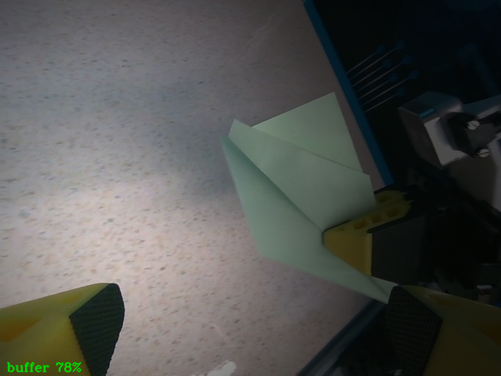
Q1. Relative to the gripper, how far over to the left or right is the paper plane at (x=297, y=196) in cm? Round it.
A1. right: 3

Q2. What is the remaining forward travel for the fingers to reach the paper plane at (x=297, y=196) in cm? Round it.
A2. 12

